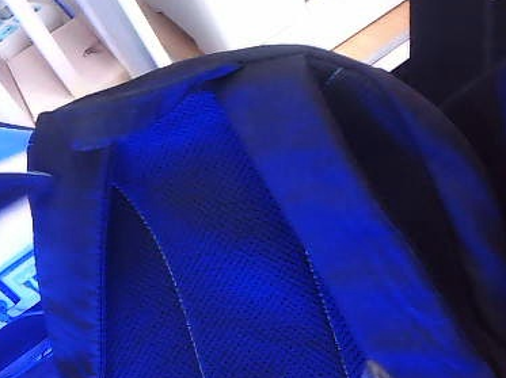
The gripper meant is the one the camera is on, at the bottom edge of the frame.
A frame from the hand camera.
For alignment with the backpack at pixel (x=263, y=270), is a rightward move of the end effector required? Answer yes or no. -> Yes
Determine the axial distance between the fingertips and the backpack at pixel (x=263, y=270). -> 9.4 in
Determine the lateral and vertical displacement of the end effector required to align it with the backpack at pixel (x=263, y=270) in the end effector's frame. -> Right: 2.1 in, down: 8.3 in
